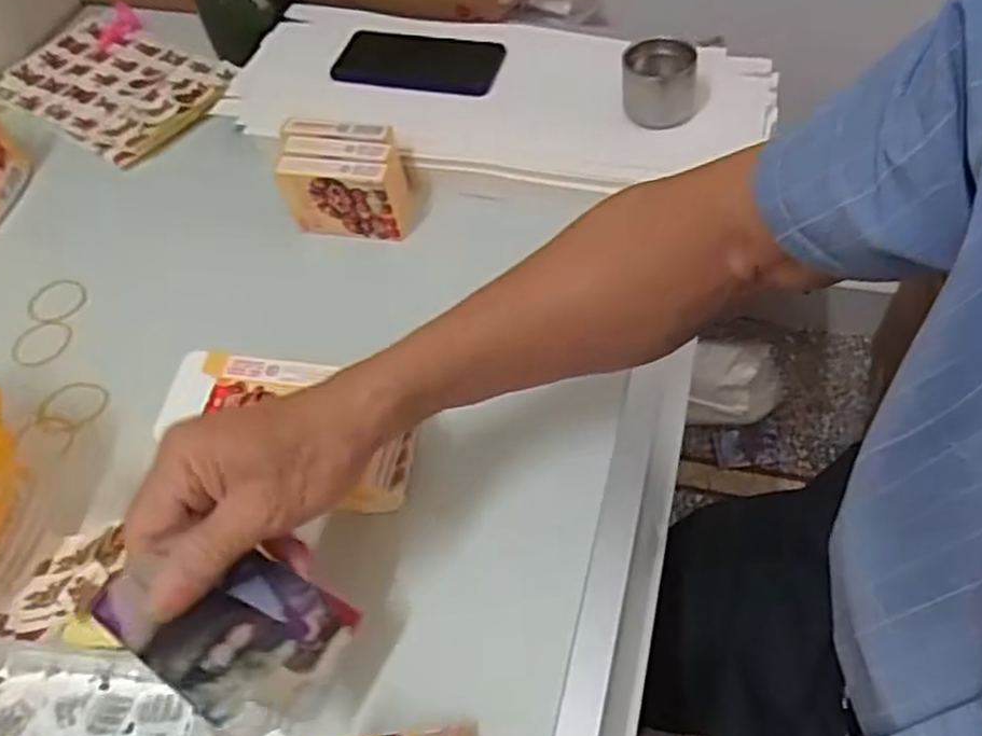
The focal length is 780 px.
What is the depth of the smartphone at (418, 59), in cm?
75.4
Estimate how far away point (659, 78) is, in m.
0.650
